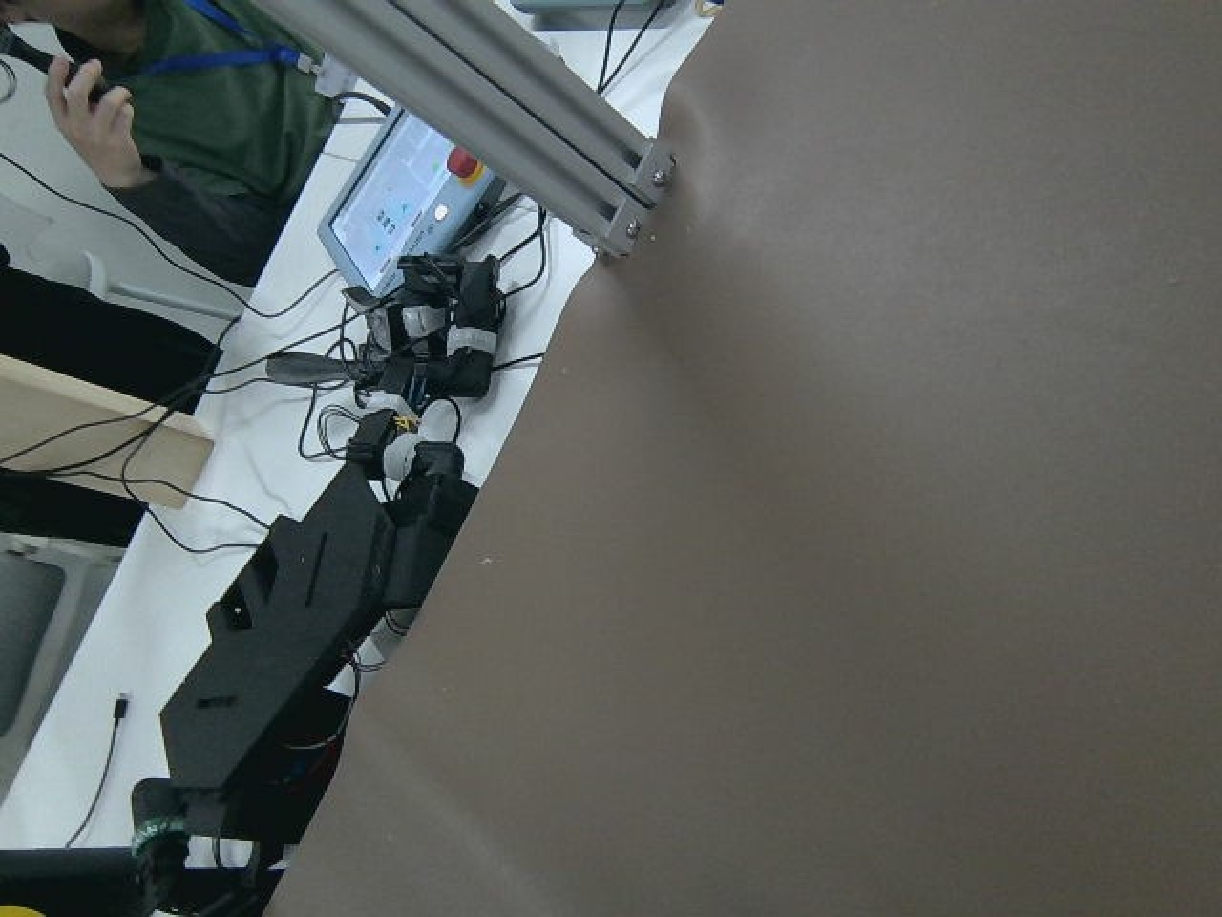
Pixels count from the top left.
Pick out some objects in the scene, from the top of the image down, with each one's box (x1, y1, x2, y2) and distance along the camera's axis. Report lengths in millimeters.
- brown sheet: [271, 0, 1222, 917], 387 mm
- aluminum profile beam: [256, 0, 672, 254], 418 mm

